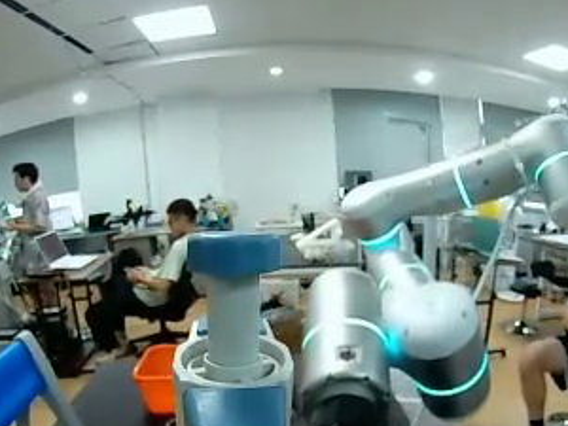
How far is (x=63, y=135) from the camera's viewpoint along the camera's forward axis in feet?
17.574

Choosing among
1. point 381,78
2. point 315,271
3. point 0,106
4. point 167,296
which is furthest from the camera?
point 381,78

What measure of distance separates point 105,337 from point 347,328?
266.6 centimetres

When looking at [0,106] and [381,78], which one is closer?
[0,106]

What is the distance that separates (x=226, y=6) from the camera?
2913 millimetres

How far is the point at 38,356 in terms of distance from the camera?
15.81 inches

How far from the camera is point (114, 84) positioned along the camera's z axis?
13.963ft

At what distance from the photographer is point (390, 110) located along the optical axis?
5746mm

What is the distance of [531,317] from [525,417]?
193.4 centimetres

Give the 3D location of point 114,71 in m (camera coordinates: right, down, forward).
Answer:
(-1.638, -1.554, 3.716)

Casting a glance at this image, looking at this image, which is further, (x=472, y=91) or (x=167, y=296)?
(x=472, y=91)

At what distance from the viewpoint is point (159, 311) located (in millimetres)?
2545

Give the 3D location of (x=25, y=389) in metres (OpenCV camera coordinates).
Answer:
(-0.294, 0.187, 0.355)

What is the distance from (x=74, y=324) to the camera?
2.885 metres

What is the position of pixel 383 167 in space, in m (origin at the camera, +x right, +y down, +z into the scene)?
(1.446, -0.707, 5.773)

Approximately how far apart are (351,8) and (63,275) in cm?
300.5

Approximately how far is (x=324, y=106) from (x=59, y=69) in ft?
11.452

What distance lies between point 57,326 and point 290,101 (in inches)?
168.11

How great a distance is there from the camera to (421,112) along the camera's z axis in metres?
5.782

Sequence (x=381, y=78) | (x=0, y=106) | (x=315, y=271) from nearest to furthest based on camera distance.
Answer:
1. (x=315, y=271)
2. (x=0, y=106)
3. (x=381, y=78)

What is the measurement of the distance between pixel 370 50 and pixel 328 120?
1780 mm

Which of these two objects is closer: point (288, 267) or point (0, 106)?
point (288, 267)

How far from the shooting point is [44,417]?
1796mm
